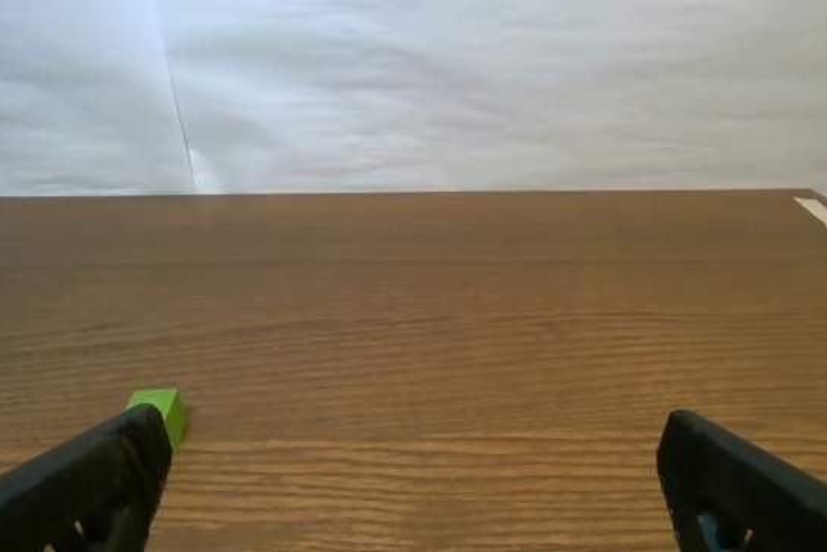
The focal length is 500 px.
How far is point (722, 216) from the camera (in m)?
0.577
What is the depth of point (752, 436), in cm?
31.3
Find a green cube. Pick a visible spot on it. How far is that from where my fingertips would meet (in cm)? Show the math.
Where the fingertips would meet: pixel (416, 430), depth ≈ 9.8 cm
Green cube: pixel (170, 396), depth ≈ 30.3 cm
Ahead = object depth − fingertip depth = 30.3 − 9.8 = 20.5 cm
Right of the fingertips ≈ -14.9 cm
Down from the fingertips ≈ 4.1 cm
Distance = √(ahead² + right² + down²) = √(20.5² + (-14.9)² + 4.1²) = 25.7 cm
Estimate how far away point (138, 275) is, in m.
0.464
